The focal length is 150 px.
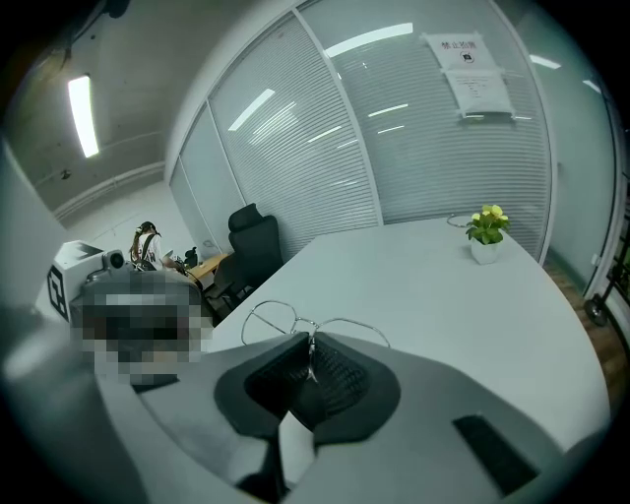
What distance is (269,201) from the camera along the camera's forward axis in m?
1.104

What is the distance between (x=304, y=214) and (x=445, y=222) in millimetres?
834

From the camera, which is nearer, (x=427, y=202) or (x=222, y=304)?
(x=427, y=202)

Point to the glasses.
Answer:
(310, 347)

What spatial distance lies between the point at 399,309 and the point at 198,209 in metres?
2.386

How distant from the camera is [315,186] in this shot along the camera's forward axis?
0.883m

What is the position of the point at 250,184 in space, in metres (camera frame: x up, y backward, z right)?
(0.568, -1.100, -0.523)

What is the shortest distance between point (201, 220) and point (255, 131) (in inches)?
61.96

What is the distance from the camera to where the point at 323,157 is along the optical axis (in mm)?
768

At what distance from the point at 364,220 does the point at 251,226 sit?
872 mm

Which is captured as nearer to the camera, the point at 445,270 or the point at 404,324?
the point at 404,324

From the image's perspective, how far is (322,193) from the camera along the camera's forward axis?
2.909 feet

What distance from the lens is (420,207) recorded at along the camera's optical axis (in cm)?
66.7

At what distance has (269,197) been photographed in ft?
3.555

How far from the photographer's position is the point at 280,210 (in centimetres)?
110.0

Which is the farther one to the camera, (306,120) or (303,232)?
(303,232)

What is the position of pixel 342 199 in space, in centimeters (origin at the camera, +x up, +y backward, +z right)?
(32.6, -85.1, 16.5)

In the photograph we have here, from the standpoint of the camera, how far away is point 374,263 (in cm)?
50.8
